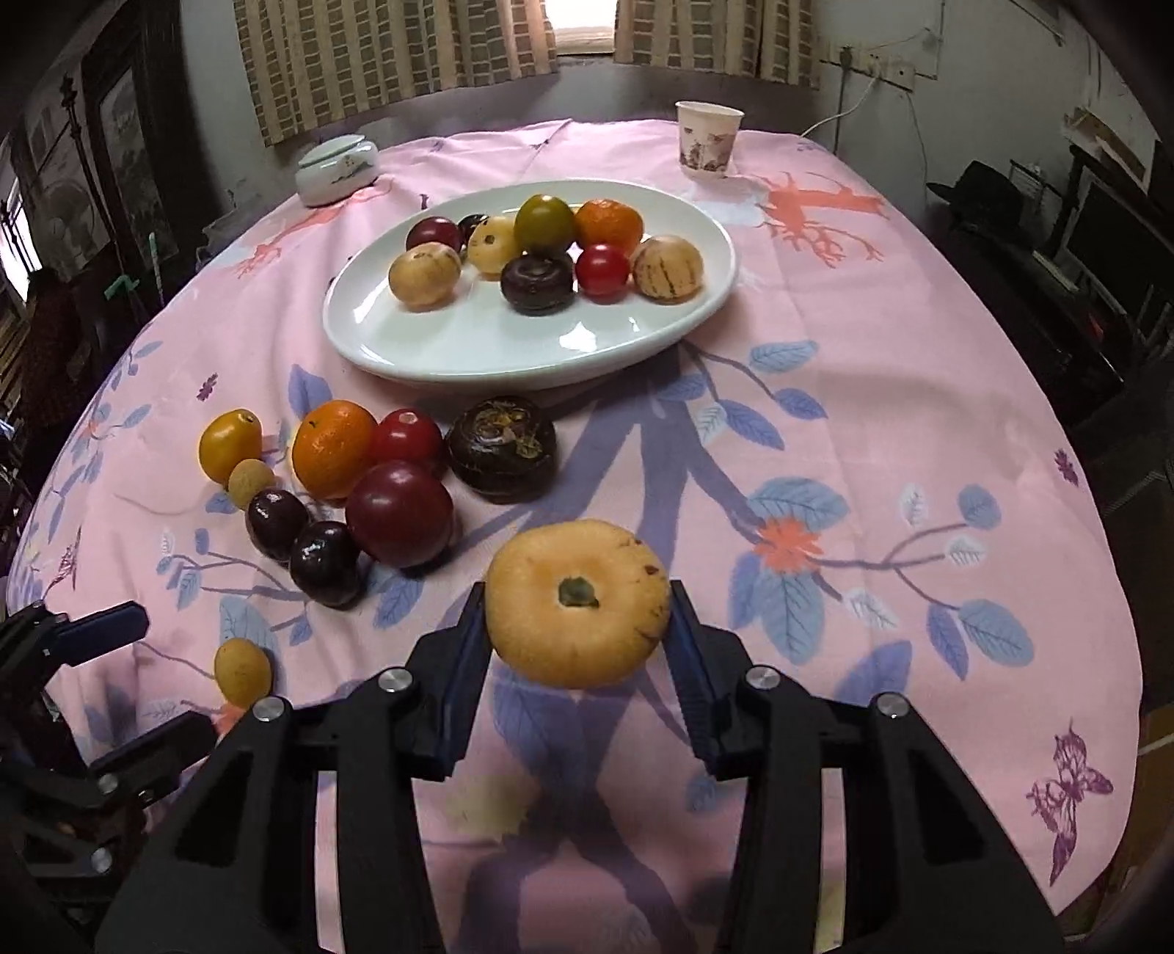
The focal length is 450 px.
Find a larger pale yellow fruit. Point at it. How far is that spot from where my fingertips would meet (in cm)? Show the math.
Where the fingertips would meet: at (584, 604), depth ≈ 12.9 cm
Larger pale yellow fruit: at (577, 597), depth ≈ 9.9 cm
Forward = object depth - fingertip depth = 9.9 - 12.9 = -3.0 cm
Right of the fingertips ≈ -0.2 cm
Down from the fingertips ≈ -1.0 cm
Total distance = √(forward² + right² + down²) = √((-3.0)² + (-0.2)² + (-1.0)²) = 3.2 cm
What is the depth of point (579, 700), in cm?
13.4
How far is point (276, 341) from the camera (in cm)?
27.1
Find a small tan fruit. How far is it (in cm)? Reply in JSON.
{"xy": [666, 263], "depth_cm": 22.1}
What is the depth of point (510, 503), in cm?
18.1
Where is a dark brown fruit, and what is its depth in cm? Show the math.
Location: (503, 445)
Edges: (449, 459), (556, 441)
Size in the image = √((556 - 449)² + (459 - 441)²) = 109 px
Actual size ≈ 4.3 cm
Distance = focal length · actual size / size in the image = 450 · 4.3 / 109 = 17.8 cm
